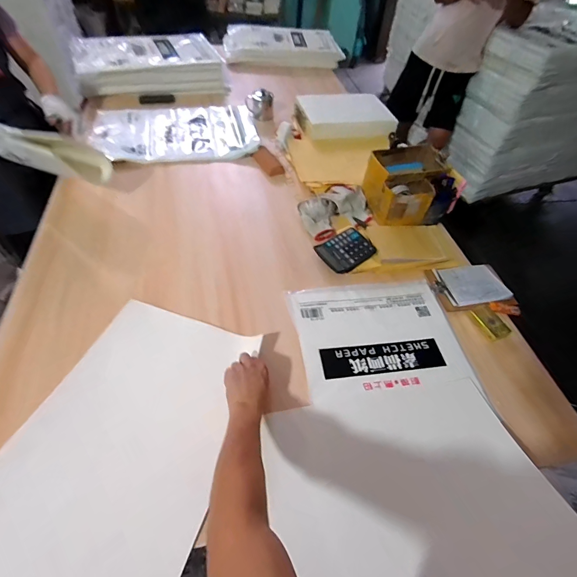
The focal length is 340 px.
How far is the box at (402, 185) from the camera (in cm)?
108.7
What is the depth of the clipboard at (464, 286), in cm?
92.8
